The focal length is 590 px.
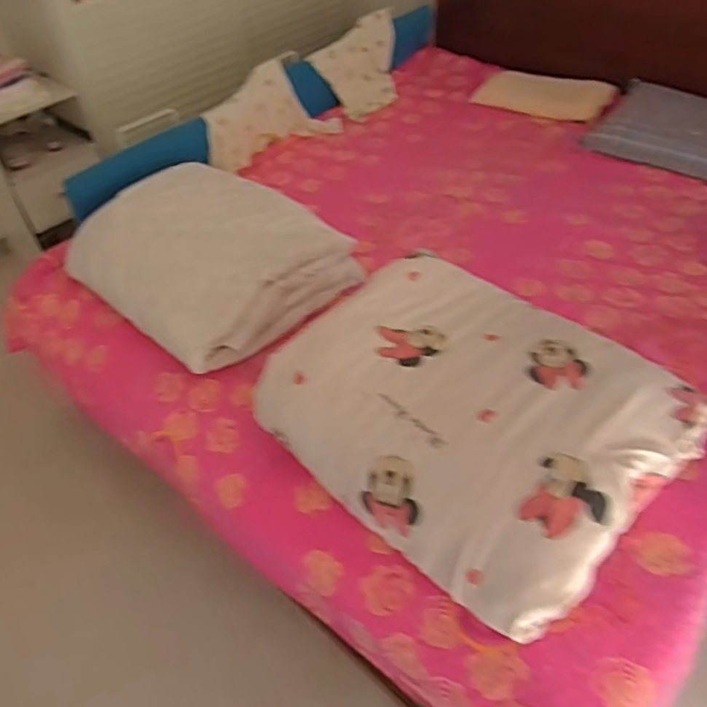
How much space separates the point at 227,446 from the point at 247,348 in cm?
25.6

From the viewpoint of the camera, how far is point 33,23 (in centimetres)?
215.3

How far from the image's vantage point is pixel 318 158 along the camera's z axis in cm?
222.7

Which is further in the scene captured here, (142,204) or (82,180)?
(82,180)

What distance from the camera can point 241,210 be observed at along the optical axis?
149.2 cm

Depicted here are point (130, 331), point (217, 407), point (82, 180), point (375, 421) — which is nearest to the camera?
point (375, 421)

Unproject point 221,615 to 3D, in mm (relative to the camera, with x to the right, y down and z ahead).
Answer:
(-331, 654, 1448)

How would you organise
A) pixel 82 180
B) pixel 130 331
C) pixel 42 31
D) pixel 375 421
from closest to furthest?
pixel 375 421 < pixel 130 331 < pixel 82 180 < pixel 42 31

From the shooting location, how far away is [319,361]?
40.91 inches

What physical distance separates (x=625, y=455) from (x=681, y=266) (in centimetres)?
96.3

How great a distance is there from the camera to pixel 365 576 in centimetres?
106.6

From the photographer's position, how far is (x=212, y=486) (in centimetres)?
128.5

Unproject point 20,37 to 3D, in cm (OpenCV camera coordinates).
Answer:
(-132.2, -125.2, 225.5)

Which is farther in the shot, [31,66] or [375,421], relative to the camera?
[31,66]

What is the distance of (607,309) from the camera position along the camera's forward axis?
1.549m

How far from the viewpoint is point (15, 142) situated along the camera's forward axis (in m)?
2.392

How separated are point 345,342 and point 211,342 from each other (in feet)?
1.441

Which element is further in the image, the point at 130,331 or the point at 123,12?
the point at 123,12

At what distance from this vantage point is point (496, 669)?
0.950 m

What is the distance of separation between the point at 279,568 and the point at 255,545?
73 millimetres

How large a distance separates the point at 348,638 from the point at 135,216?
1.152m

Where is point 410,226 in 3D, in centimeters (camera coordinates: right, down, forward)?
(17.4, -39.4, 183.2)

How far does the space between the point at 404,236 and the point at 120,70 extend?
4.844 ft
